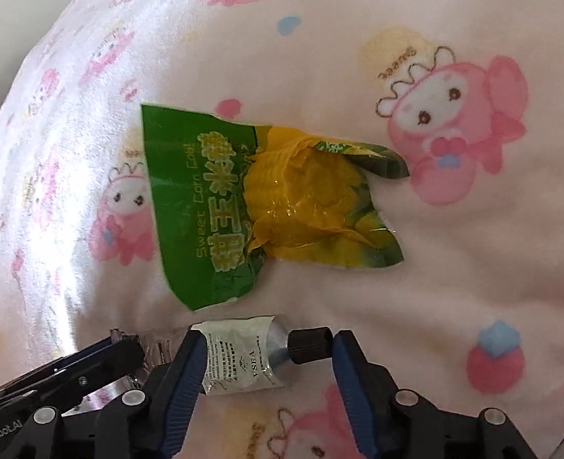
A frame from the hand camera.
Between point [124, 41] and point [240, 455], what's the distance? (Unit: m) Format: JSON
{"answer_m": 0.332}
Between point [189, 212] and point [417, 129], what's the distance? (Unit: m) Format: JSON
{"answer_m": 0.104}
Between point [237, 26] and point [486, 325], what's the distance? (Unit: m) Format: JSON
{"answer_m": 0.216}
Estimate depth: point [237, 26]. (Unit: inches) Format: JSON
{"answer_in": 6.9}
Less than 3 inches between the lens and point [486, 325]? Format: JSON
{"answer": false}
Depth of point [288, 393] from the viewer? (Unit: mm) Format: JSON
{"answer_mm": 124}
